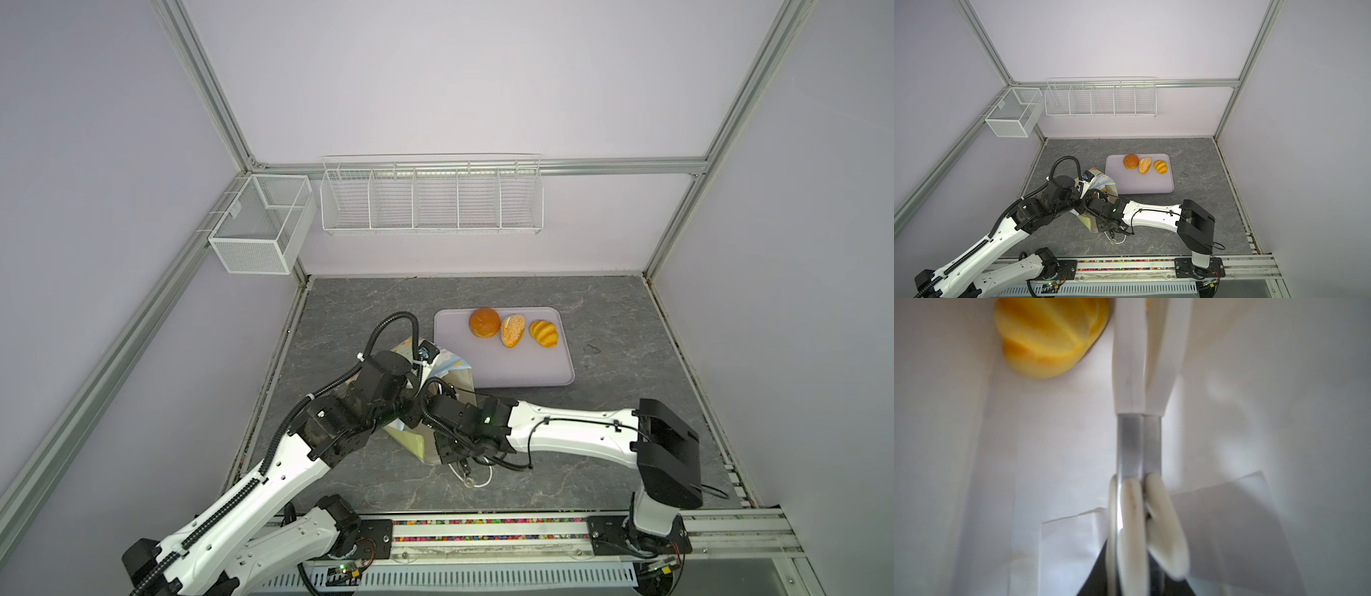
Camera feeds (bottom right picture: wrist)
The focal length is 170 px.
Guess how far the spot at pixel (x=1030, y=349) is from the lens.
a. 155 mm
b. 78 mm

a

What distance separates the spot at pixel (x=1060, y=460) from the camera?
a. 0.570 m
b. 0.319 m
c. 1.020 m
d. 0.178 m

d

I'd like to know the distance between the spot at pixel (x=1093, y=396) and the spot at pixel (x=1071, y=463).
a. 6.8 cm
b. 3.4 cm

a

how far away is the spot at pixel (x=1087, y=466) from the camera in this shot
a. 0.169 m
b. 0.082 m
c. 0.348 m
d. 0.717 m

a

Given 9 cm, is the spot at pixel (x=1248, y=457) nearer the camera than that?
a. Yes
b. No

b

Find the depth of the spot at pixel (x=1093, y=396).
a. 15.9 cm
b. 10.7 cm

a

